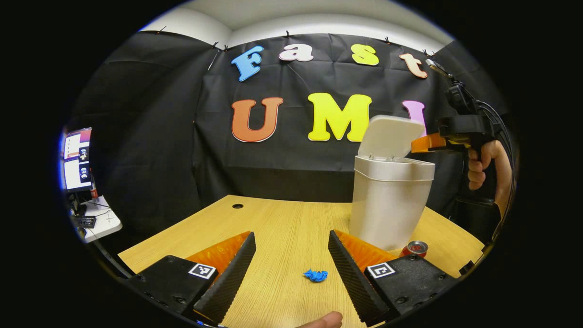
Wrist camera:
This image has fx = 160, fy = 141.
In this picture, how far from the camera is the spot at pixel column 288, row 105? Roughly is fine.
About 753 millimeters

Estimate the real-world distance between the spot at pixel column 334, row 136 and the spot at pixel column 183, row 242. Roughly is fine.
About 801 millimeters

What is the distance between the camera and the spot at pixel column 183, row 242? Roughly is fine.
About 308 millimeters

Depth to the spot at pixel column 313, row 69, please. Roughly is fine.
About 723 millimeters

Camera-wise, the spot at pixel column 341, row 243 or the spot at pixel column 415, row 174, which is closer?
The spot at pixel column 341, row 243

